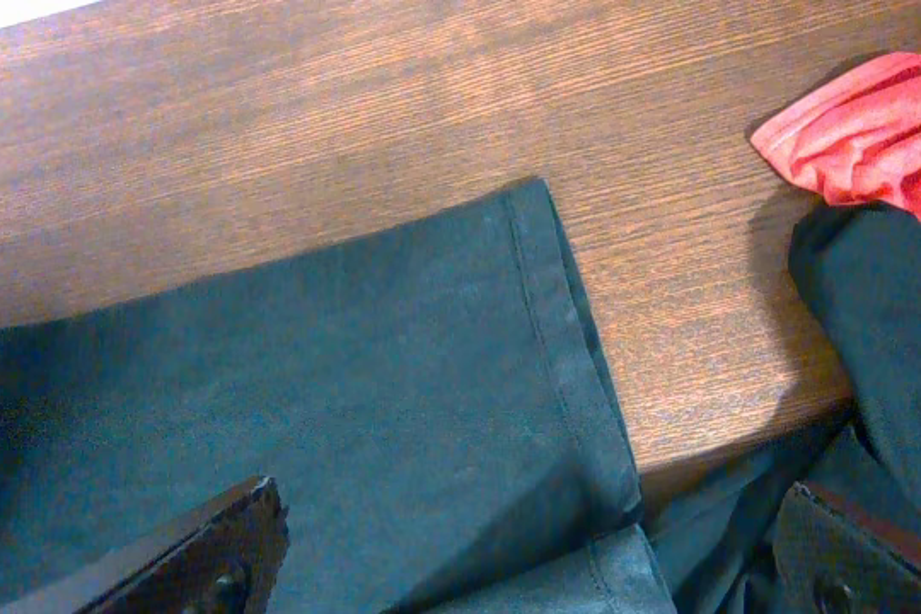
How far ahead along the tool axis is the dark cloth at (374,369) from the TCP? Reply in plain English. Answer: Projected onto the approach axis, the distance from the fingertips to the dark cloth at (374,369) comes to 180 millimetres.
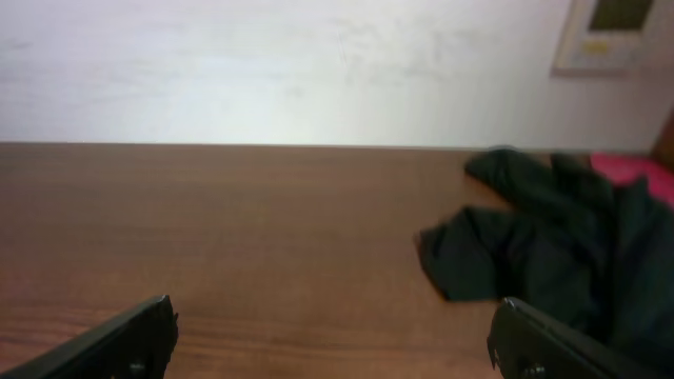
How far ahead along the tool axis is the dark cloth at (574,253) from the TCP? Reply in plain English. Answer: Projected onto the approach axis, the distance from the fingertips to the dark cloth at (574,253) comes to 206 millimetres.
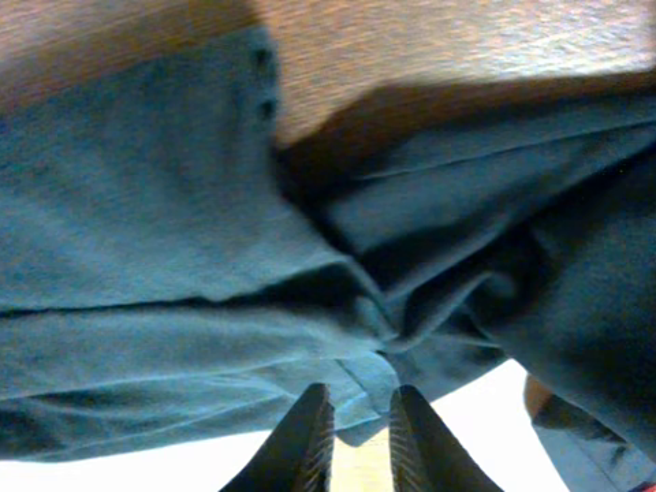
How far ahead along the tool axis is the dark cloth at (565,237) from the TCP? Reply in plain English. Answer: Projected onto the approach axis, the distance from the fingertips to the dark cloth at (565,237) comes to 45 millimetres.
